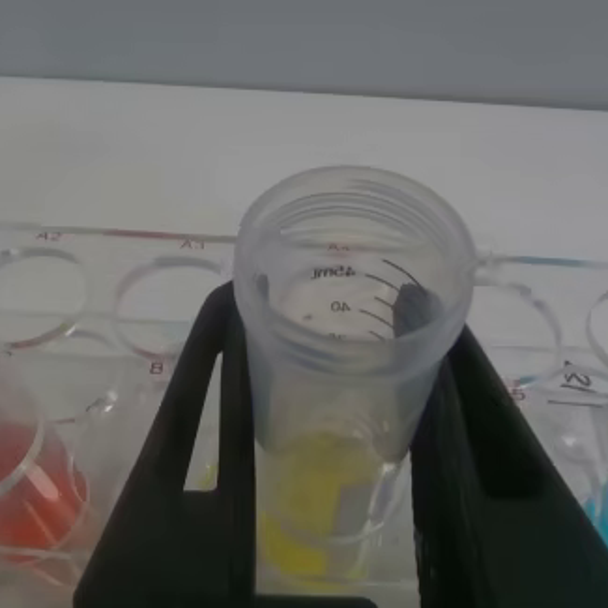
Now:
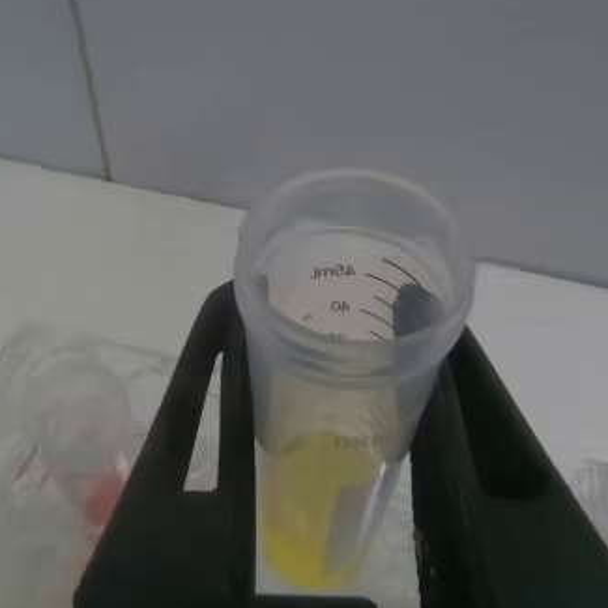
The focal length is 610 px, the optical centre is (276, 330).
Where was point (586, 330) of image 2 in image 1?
[601, 159]
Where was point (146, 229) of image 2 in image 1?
[22, 124]
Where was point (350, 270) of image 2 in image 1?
moved
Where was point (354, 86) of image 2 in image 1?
out of view
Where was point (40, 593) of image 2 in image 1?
out of view
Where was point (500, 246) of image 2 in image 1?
[478, 76]
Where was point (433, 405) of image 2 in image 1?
on the gripper
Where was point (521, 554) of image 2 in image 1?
on the gripper
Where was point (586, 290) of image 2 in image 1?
[588, 117]
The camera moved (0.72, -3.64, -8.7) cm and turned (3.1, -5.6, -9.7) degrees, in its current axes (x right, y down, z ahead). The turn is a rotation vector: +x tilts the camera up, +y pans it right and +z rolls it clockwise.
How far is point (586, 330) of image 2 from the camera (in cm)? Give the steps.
Match in image 1: (601, 159)
Lens distortion: small
With the camera's turn undone = (601, 159) rotated by (-3.1, 5.6, 9.7) degrees = (701, 249)
Disparity in x = 701 - 586 = 115 px
Pixels from centre = 701 - 276 = 425 px
Depth = (focal length * move right - pixels from centre * move ahead) / disparity = (610 * 0.72 - 425 * (-8.7)) / 115 = (439.2 - (-3697.5)) / 115 = 4136.7 / 115 = 36.0 cm
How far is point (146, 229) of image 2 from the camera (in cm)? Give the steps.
Match in image 1: (22, 124)
Lens distortion: small
With the camera's turn undone = (22, 124) rotated by (-3.1, 5.6, 9.7) degrees = (126, 133)
Disparity in y = 133 - 229 = -96 px
Pixels from centre = 133 - 330 = -197 px
Depth = (focal length * move down - pixels from centre * move ahead) / disparity = (610 * (-3.64) - (-197) * (-8.7)) / (-96) = (-2220.4 - 1713.9) / (-96) = -3934.3 / (-96) = 41.0 cm
